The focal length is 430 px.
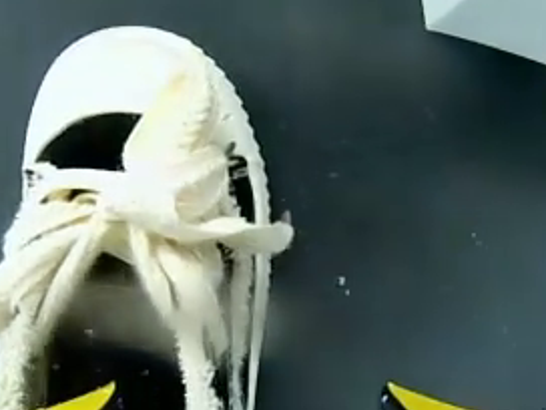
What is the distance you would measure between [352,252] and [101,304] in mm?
122

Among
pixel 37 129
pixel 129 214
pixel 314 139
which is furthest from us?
pixel 314 139

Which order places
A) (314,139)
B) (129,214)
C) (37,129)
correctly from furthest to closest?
(314,139) → (37,129) → (129,214)

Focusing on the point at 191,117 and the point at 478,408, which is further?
the point at 478,408

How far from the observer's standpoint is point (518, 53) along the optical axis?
0.726 feet

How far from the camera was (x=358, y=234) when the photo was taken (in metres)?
0.201

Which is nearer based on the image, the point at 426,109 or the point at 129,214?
the point at 129,214

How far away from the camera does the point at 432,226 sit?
0.209 metres

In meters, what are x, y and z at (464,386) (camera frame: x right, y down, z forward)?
(0.113, 0.102, 0.211)

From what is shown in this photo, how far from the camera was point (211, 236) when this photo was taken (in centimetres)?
11.2

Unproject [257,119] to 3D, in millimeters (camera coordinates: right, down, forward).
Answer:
(-7, -40, 194)

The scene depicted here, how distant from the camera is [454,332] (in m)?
0.210

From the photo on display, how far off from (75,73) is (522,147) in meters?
0.237

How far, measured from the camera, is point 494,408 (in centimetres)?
21.5

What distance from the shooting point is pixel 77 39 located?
18.0 cm

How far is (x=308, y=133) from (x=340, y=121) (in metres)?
0.018

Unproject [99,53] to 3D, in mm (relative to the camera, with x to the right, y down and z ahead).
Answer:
(-60, -54, 133)

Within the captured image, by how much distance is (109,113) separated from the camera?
0.126 metres

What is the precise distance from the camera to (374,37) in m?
0.207

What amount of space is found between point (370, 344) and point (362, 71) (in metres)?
0.137

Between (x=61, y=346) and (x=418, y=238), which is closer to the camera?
(x=61, y=346)

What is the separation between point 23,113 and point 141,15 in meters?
0.074

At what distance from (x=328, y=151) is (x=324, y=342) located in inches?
3.61
